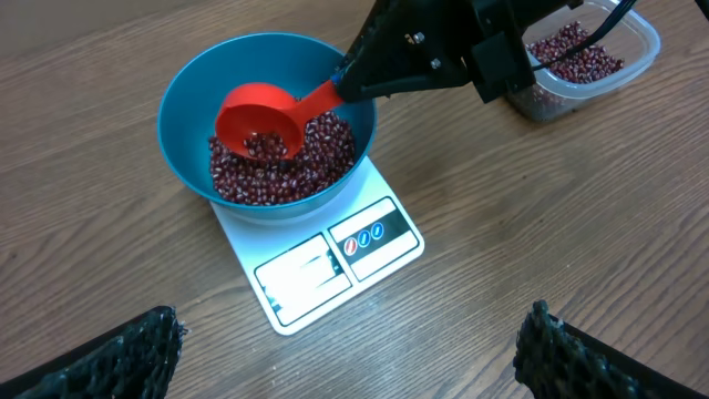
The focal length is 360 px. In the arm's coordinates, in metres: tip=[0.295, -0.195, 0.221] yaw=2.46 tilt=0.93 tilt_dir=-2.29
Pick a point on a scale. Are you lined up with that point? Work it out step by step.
Scale: pixel (321, 266)
Going straight down, the gripper lands at: (337, 364)
Offset right in the image ≈ -0.016 m
Offset up in the image ≈ 0.077 m
Image right, in the arm's axes = (cos(yaw), sin(yaw)) = (cos(2.46), sin(2.46)) = (-0.777, 0.630)
Image up, in the arm's axes = (-sin(yaw), cos(yaw)) = (-0.630, -0.777)
Move = offset right × image right + offset up × image up = -0.016 × (-0.777, 0.630) + 0.077 × (-0.630, -0.777) = (-0.036, -0.070) m
Target = tip + move = (0.295, -0.195) + (-0.036, -0.070) = (0.259, -0.265) m
Distance to move = √((-0.036)² + (-0.070)²) = 0.079 m
Lined up (within 0.02 m)? 0.079 ≥ 0.02, so no
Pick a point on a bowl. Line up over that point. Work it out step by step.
Bowl: pixel (177, 100)
Going straight down, the gripper lands at: (337, 364)
Offset right in the image ≈ -0.136 m
Offset up in the image ≈ 0.187 m
Image right, in the arm's axes = (cos(yaw), sin(yaw)) = (cos(2.46), sin(2.46)) = (-0.777, 0.630)
Image up, in the arm's axes = (-sin(yaw), cos(yaw)) = (-0.630, -0.777)
Move = offset right × image right + offset up × image up = -0.136 × (-0.777, 0.630) + 0.187 × (-0.630, -0.777) = (-0.012, -0.231) m
Target = tip + move = (0.295, -0.195) + (-0.012, -0.231) = (0.283, -0.426) m
Distance to move = √((-0.012)² + (-0.231)²) = 0.231 m
Already lined up (within 0.02 m)? 0.231 ≥ 0.02, so no
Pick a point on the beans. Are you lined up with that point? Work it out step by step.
Beans: pixel (321, 155)
Going straight down, the gripper lands at: (337, 364)
Offset right in the image ≈ -0.021 m
Offset up in the image ≈ 0.164 m
Image right, in the arm's axes = (cos(yaw), sin(yaw)) = (cos(2.46), sin(2.46)) = (-0.777, 0.630)
Image up, in the arm's axes = (-sin(yaw), cos(yaw)) = (-0.630, -0.777)
Move = offset right × image right + offset up × image up = -0.021 × (-0.777, 0.630) + 0.164 × (-0.630, -0.777) = (-0.087, -0.141) m
Target = tip + move = (0.295, -0.195) + (-0.087, -0.141) = (0.208, -0.336) m
Distance to move = √((-0.087)² + (-0.141)²) = 0.166 m
Lined up (within 0.02 m)? 0.166 ≥ 0.02, so no
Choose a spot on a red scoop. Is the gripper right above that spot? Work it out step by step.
Red scoop: pixel (260, 122)
Going straight down, the gripper lands at: (337, 364)
Offset right in the image ≈ -0.063 m
Offset up in the image ≈ 0.155 m
Image right, in the arm's axes = (cos(yaw), sin(yaw)) = (cos(2.46), sin(2.46)) = (-0.777, 0.630)
Image up, in the arm's axes = (-sin(yaw), cos(yaw)) = (-0.630, -0.777)
Move = offset right × image right + offset up × image up = -0.063 × (-0.777, 0.630) + 0.155 × (-0.630, -0.777) = (-0.049, -0.160) m
Target = tip + move = (0.295, -0.195) + (-0.049, -0.160) = (0.246, -0.355) m
Distance to move = √((-0.049)² + (-0.160)²) = 0.167 m
Lined up (within 0.02 m)? 0.167 ≥ 0.02, so no
